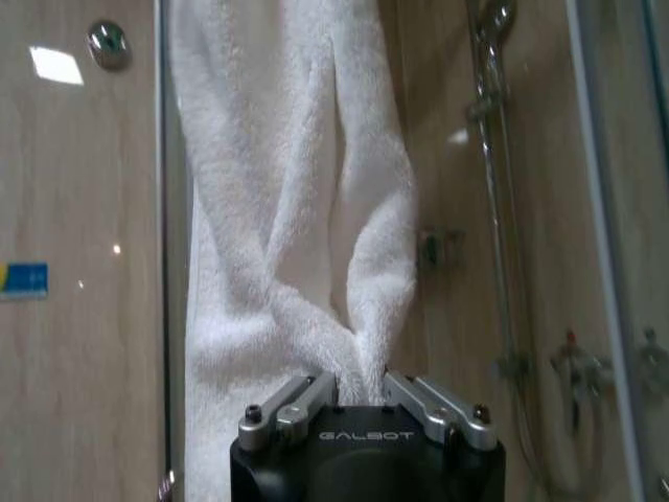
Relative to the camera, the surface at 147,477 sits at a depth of 847mm.
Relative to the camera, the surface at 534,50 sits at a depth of 888mm.
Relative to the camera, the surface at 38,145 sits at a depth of 827mm.
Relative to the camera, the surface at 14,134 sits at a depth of 811mm.
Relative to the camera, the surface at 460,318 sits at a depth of 1113mm.
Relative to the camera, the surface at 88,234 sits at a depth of 847mm.
